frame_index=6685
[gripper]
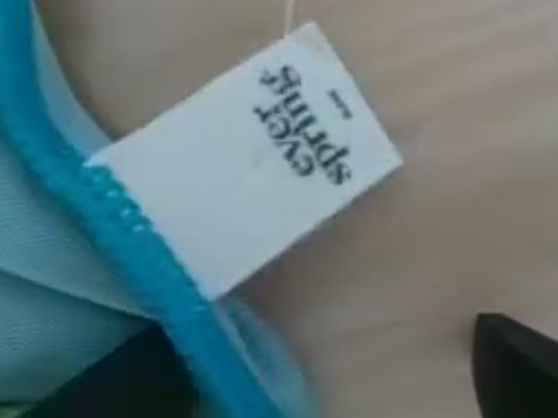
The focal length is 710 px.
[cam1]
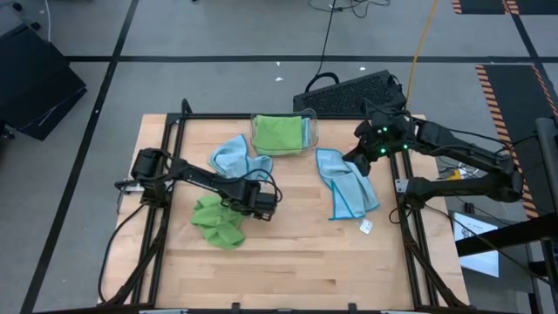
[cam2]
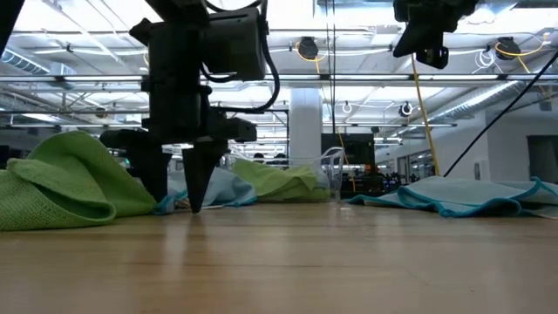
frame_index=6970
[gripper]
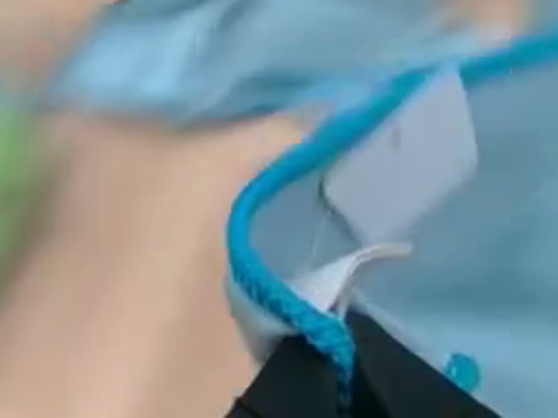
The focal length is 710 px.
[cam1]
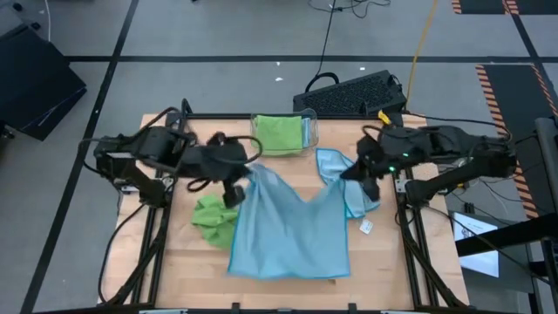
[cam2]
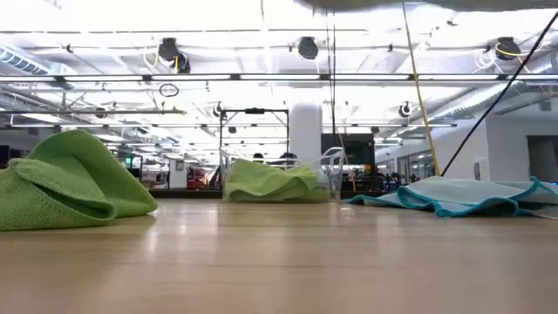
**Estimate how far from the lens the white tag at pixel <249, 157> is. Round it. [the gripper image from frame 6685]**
9 cm

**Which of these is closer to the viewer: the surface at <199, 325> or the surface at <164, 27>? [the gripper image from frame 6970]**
the surface at <199, 325>

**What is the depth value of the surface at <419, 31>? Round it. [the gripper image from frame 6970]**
58 cm

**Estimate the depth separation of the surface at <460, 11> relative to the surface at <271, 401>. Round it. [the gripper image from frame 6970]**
54 cm

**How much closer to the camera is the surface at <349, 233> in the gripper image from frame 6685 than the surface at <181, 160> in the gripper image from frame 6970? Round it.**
43 cm

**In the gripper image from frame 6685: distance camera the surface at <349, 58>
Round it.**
10 cm

